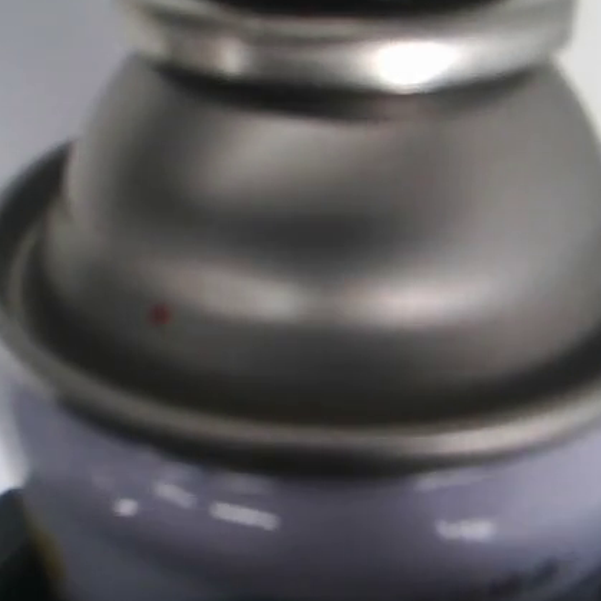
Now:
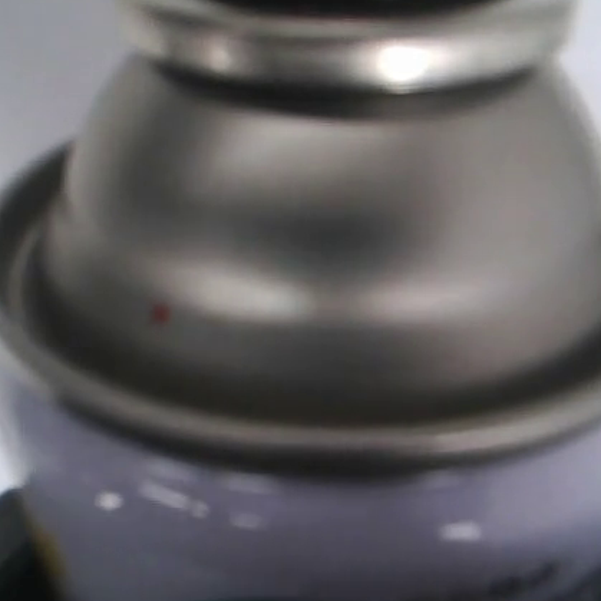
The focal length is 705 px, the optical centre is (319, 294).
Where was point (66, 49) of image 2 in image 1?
out of view
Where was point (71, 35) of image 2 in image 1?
out of view
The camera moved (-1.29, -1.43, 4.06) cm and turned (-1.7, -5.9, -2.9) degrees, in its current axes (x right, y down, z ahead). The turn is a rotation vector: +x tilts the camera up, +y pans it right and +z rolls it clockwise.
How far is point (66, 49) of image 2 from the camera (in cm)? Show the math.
Same point in image 1: out of view, so can't triangulate
Estimated depth ≈ 16.6 cm
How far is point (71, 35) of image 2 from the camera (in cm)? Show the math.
Same point in image 1: out of view, so can't triangulate
Estimated depth ≈ 16.6 cm
